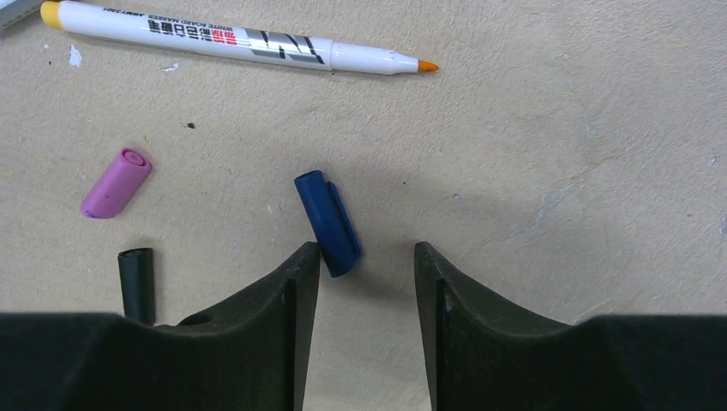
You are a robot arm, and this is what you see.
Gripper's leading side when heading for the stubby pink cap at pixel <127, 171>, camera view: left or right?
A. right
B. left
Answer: B
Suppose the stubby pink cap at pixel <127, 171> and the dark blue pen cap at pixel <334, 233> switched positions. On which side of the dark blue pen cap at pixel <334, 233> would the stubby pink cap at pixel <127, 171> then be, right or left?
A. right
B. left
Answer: A
